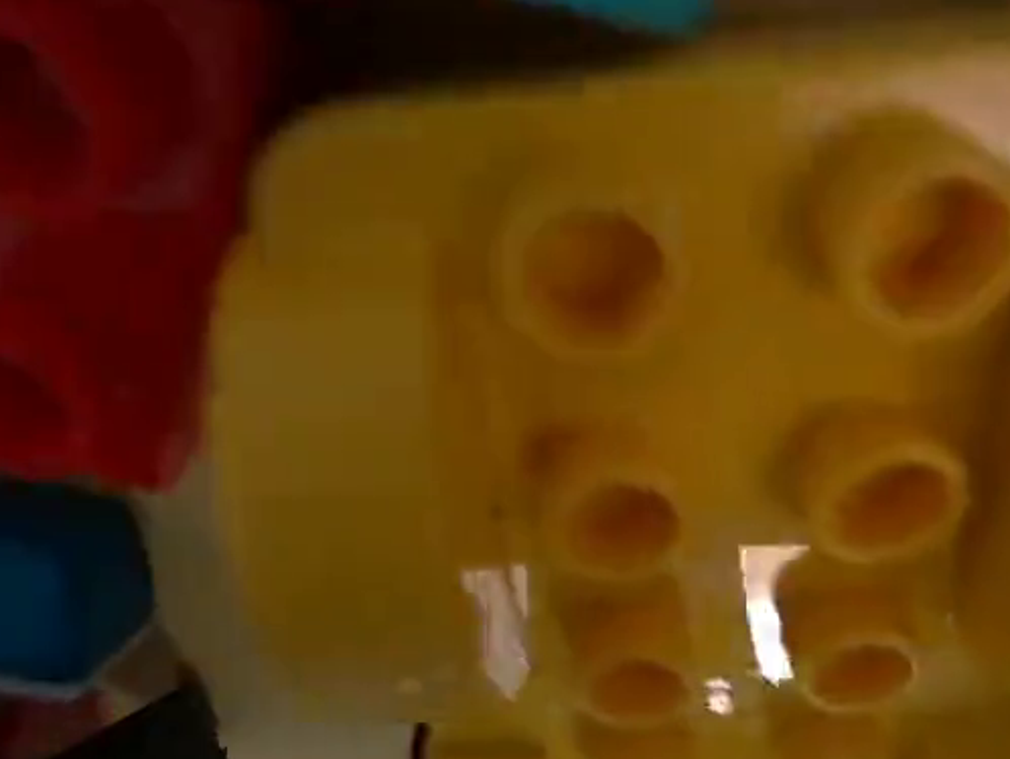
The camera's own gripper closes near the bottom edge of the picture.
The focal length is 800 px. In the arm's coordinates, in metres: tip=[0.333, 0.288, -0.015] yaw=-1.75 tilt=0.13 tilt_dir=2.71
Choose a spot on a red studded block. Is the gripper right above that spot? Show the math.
Red studded block: at (88, 187)
Spot straight below the gripper: (605, 725)
Error right in the picture ≈ -0.027 m
Error up in the picture ≈ 0.069 m
Picture right, in the arm's axes = (cos(yaw), sin(yaw)) = (cos(-1.75), sin(-1.75)) = (-0.178, -0.984)
Picture up, in the arm's axes = (-sin(yaw), cos(yaw)) = (0.984, -0.178)
Move = error right * picture right + error up * picture up = -0.027 * (-0.178, -0.984) + 0.069 * (0.984, -0.178) = (0.073, 0.014) m
New position = tip + move = (0.333, 0.288) + (0.073, 0.014) = (0.406, 0.302) m
Distance to move = sqrt(0.073^2 + 0.014^2) = 0.074 m
Lined up (within 0.02 m)? 0.074 >= 0.02, so no
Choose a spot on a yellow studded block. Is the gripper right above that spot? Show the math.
Yellow studded block: at (747, 380)
Spot straight below the gripper: (605, 725)
Error right in the picture ≈ 0.009 m
Error up in the picture ≈ 0.057 m
Picture right, in the arm's axes = (cos(yaw), sin(yaw)) = (cos(-1.75), sin(-1.75)) = (-0.178, -0.984)
Picture up, in the arm's axes = (-sin(yaw), cos(yaw)) = (0.984, -0.178)
Move = error right * picture right + error up * picture up = 0.009 * (-0.178, -0.984) + 0.057 * (0.984, -0.178) = (0.054, -0.019) m
New position = tip + move = (0.333, 0.288) + (0.054, -0.019) = (0.387, 0.269) m
Distance to move = sqrt(0.054^2 + (-0.019)^2) = 0.057 m
Lined up (within 0.02 m)? 0.057 >= 0.02, so no
